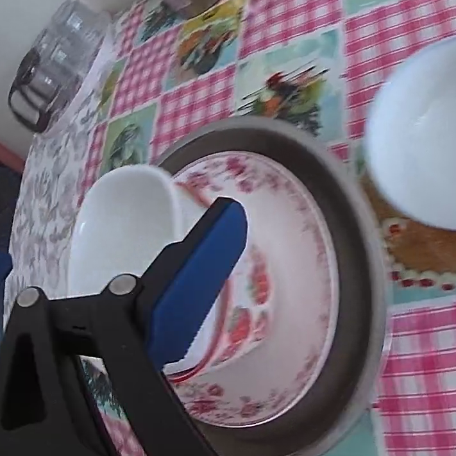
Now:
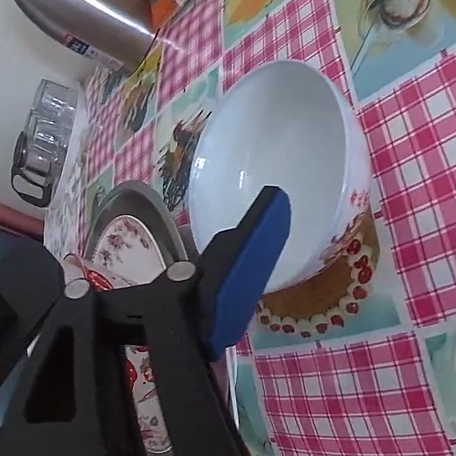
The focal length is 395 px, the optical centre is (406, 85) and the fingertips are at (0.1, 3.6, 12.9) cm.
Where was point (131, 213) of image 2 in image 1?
[251, 150]
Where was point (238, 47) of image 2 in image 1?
[366, 15]
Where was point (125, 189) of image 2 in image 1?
[237, 125]
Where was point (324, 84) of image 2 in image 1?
out of view
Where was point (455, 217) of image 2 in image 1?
out of view
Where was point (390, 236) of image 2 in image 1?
out of view
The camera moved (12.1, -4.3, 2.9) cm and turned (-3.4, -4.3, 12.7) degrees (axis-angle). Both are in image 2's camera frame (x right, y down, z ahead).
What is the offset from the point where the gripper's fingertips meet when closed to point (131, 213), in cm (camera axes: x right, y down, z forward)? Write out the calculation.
Match in image 1: (251, 150)
Lens distortion: too large to triangulate
Depth by eye ≈ 22.6 cm
Right of the camera ≈ -20.2 cm
Down from the camera ≈ 9.4 cm
From the fingertips = (right, down, depth) − fingertips = (-20.2, 9.4, 22.6) − (0.1, 3.6, 12.9) = (-20.3, 5.8, 9.7) cm
Between the fingers? no
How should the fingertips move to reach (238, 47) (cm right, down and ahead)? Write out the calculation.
Match in image 1: (366, 15)
Lens distortion: too large to triangulate
Depth by eye ≈ 32.1 cm
Right of the camera ≈ -14.7 cm
Down from the camera ≈ -3.3 cm
From the fingertips = (right, down, depth) − fingertips = (-14.7, -3.3, 32.1) − (0.1, 3.6, 12.9) = (-14.8, -6.9, 19.2) cm
Between the fingers? no
